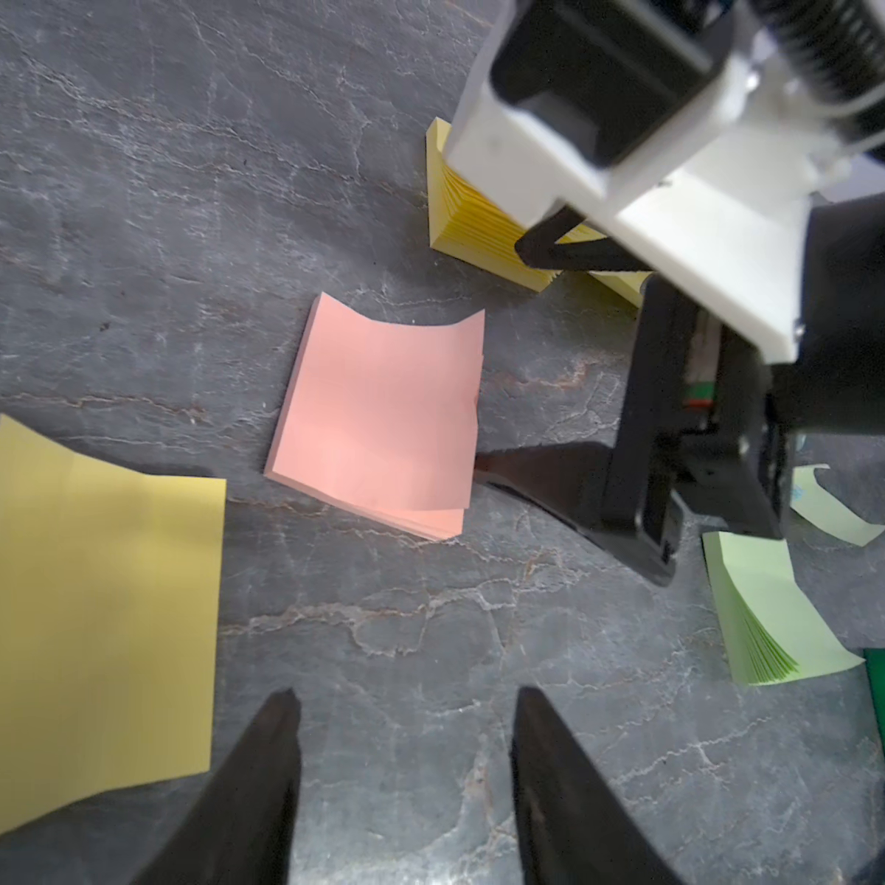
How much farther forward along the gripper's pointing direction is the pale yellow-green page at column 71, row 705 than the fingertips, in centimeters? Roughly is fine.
Roughly 2 cm.
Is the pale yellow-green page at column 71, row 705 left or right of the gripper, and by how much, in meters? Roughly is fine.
It comes to 0.08 m left.
